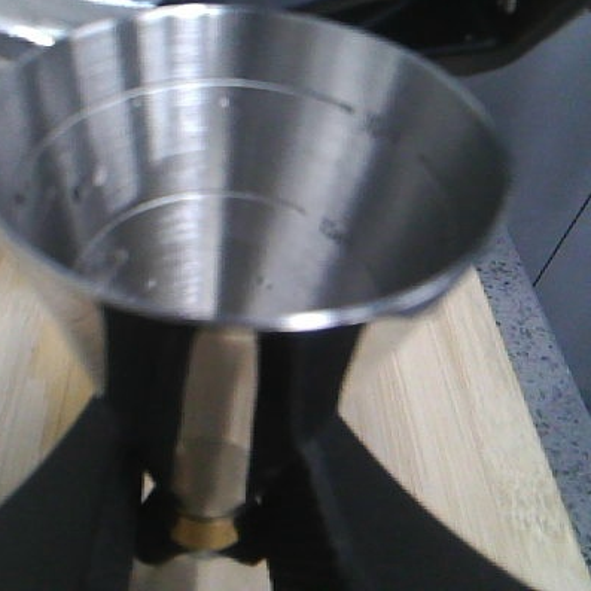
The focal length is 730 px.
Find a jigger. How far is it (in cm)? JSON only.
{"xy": [221, 188], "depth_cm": 10.6}
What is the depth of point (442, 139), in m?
0.080
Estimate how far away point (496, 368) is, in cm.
22.5
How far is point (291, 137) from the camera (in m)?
0.097
